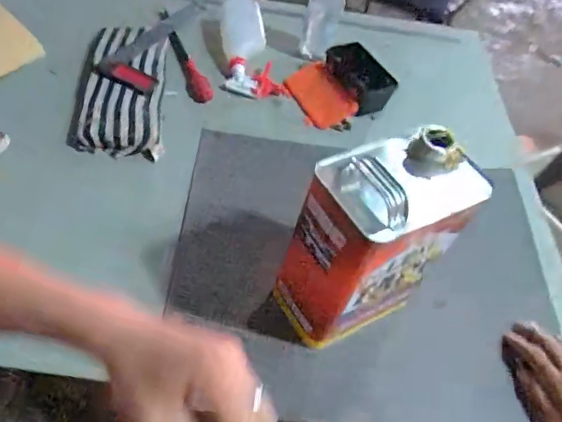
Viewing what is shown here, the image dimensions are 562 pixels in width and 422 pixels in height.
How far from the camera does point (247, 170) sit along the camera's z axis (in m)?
0.90

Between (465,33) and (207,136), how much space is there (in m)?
0.66

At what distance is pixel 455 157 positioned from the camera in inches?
20.19

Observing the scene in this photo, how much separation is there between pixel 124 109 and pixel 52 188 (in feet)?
0.96

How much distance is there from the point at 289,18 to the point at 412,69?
30.8 centimetres

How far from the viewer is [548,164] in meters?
1.98

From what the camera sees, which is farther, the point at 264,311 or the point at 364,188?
the point at 264,311

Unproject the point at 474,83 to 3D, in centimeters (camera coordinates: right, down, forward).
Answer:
(44.6, -29.6, 119.8)

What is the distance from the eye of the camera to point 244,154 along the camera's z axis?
34.82 inches

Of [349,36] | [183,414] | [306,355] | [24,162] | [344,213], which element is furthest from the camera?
[349,36]

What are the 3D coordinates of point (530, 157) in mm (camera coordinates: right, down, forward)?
(947, -206, 1988)

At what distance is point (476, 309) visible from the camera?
0.70 meters

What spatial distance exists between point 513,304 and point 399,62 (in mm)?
655

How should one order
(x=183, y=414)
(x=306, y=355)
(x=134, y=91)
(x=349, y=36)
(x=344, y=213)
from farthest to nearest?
(x=349, y=36), (x=134, y=91), (x=306, y=355), (x=344, y=213), (x=183, y=414)

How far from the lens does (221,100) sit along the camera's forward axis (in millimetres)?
929

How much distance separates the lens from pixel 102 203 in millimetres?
969

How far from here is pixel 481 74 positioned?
1.18 metres

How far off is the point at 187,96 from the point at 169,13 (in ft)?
0.87

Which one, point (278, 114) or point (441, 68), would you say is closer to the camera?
point (278, 114)

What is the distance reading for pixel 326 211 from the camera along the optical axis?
48.2 cm

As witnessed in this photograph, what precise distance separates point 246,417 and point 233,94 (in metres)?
0.72

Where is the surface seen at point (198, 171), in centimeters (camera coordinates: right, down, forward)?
(-15.7, -7.4, 91.1)

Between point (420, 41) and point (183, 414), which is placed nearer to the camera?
point (183, 414)
